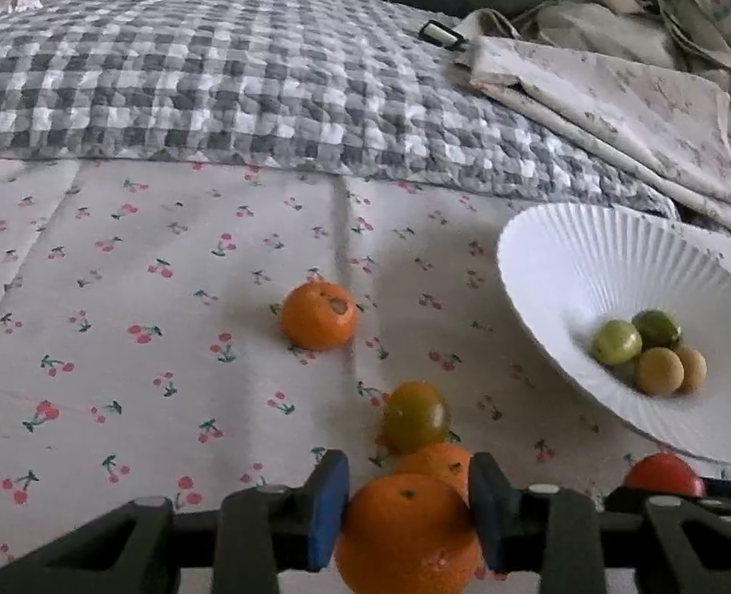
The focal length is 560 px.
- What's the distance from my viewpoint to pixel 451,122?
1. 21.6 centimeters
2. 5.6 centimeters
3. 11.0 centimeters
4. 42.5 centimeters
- 4. 42.5 centimeters
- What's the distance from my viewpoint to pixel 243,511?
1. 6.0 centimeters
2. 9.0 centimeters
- 2. 9.0 centimeters
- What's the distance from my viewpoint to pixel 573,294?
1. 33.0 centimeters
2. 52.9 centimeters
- 1. 33.0 centimeters
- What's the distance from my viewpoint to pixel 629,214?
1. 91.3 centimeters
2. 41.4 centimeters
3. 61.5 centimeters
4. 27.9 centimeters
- 2. 41.4 centimeters
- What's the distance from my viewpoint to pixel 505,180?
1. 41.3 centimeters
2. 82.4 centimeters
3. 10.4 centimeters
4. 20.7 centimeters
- 1. 41.3 centimeters
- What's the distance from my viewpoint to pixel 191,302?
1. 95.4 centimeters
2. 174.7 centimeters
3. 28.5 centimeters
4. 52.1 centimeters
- 3. 28.5 centimeters
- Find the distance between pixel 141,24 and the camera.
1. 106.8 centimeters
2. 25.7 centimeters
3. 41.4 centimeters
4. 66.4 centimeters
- 3. 41.4 centimeters
